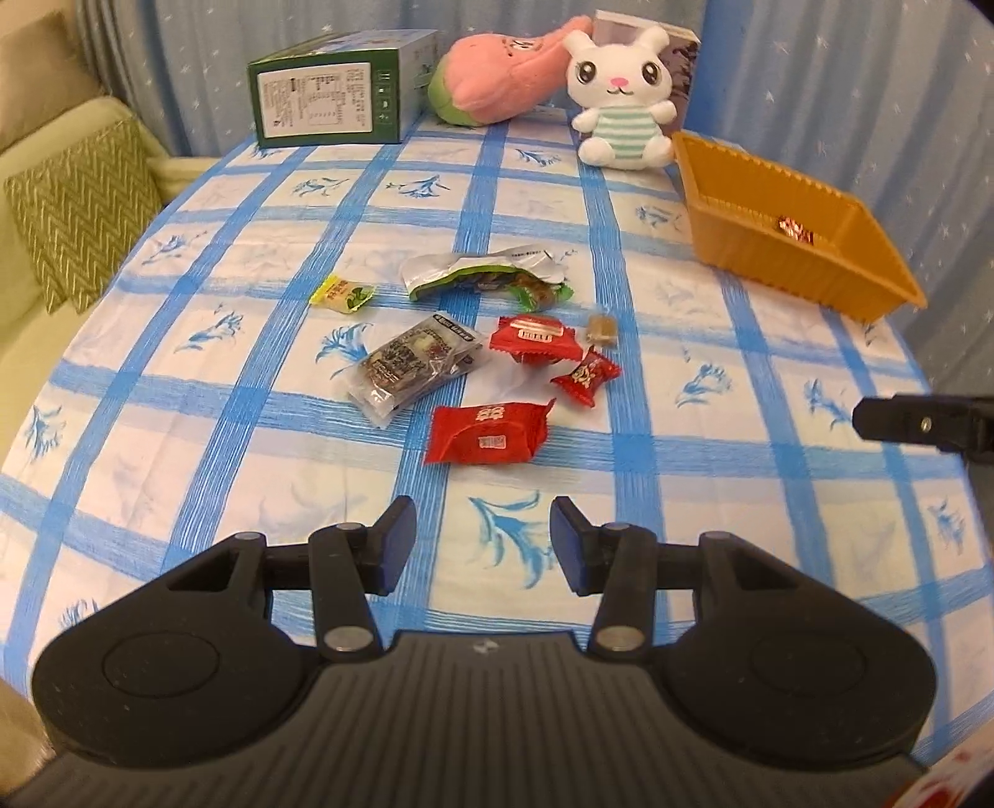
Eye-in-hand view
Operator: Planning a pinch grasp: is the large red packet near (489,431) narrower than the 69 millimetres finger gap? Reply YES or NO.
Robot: YES
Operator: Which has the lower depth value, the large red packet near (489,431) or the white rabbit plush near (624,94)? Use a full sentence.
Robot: The large red packet near (489,431) and the white rabbit plush near (624,94) differ in depth, and the closer of them is the large red packet.
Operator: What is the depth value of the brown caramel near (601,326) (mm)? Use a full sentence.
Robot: Looking through the camera, the brown caramel near (601,326) is about 311 millimetres away.
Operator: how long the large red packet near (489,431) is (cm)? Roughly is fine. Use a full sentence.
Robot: Judging from the image, the large red packet near (489,431) is about 6 centimetres long.
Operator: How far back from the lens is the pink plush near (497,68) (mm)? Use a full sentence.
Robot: The distance from the camera to the pink plush near (497,68) is 482 millimetres.
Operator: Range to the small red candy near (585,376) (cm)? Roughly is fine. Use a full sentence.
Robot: The estimated depth of the small red candy near (585,376) from the camera is 27 centimetres.
